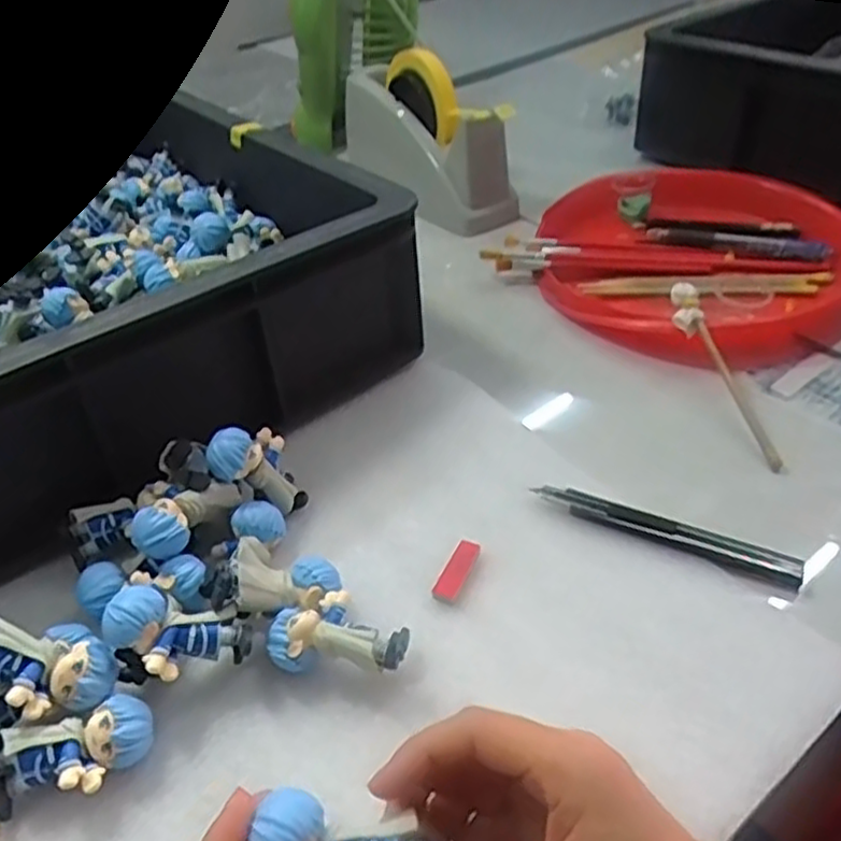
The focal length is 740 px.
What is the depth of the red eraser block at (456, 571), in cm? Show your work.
Edge pixels: (471, 541), (440, 601)
True span ≈ 3.5 cm
Apparent span = √((471 − 440)² + (601 − 541)²) = 68 px
Depth = focal length × true span / apparent span = 740 × 3.5 / 68 = 38.1 cm
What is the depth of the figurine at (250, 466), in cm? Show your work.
Edge pixels: (208, 444), (307, 500)
True span ≈ 6.3 cm
Apparent span = √((307 − 208)² + (500 − 444)²) = 114 px
Depth = focal length × true span / apparent span = 740 × 6.3 / 114 = 40.9 cm
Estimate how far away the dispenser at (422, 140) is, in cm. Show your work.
Edge pixels: (346, 80), (518, 200)
True span ≈ 20.6 cm
Apparent span = √((518 − 346)² + (200 − 80)²) = 210 px
Depth = focal length × true span / apparent span = 740 × 20.6 / 210 = 72.6 cm
